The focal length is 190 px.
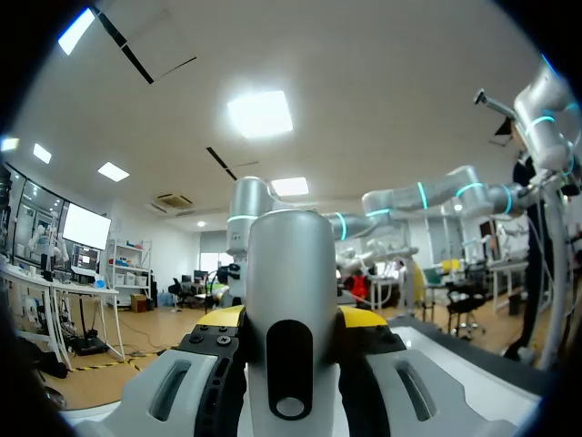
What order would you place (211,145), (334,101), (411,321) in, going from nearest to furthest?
1. (411,321)
2. (334,101)
3. (211,145)

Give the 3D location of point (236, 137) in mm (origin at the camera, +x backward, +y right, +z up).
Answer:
(-2194, -745, 1109)

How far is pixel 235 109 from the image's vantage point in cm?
163.8

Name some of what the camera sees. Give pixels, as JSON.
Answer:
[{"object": "grey probe", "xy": [291, 274]}]

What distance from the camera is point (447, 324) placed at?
5.634 feet

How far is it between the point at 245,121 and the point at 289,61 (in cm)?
82.4

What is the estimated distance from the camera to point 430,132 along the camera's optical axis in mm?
1941

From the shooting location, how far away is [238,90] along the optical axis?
1.503 meters

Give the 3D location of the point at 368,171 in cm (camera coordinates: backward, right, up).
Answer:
(-308.3, 126.6, 92.8)

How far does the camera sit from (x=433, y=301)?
2.009m

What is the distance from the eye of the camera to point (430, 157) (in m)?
2.467

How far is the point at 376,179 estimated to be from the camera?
130.77 inches

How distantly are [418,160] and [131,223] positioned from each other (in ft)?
20.713

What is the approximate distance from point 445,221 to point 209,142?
521.0 centimetres

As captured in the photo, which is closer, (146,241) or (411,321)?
(411,321)

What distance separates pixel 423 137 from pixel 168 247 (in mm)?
6294

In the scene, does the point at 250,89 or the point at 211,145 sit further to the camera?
the point at 211,145

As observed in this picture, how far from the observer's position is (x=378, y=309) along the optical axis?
392.4cm
